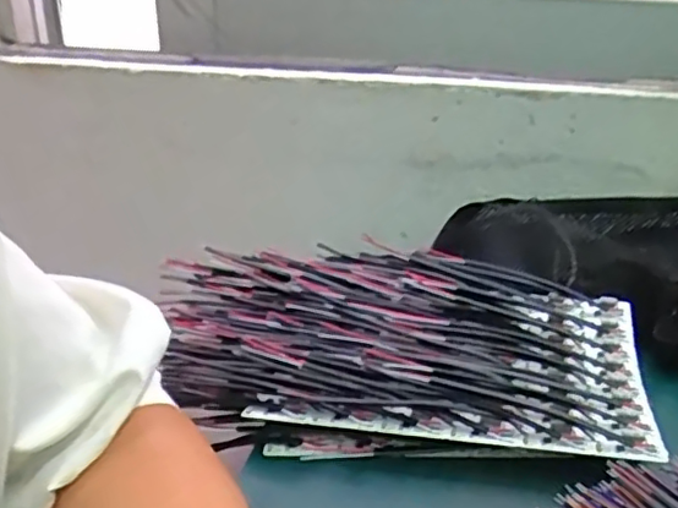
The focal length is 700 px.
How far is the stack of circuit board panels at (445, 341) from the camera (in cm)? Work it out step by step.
Endpoints: (170, 328), (641, 369)
Physical size ≈ 33.5 cm
Size in pixels = sqrt((641 - 170)^2 + (369 - 328)^2) = 473 px
Distance = focal length * physical size / size in pixels = 700 * 33.5 / 473 = 49.6 cm
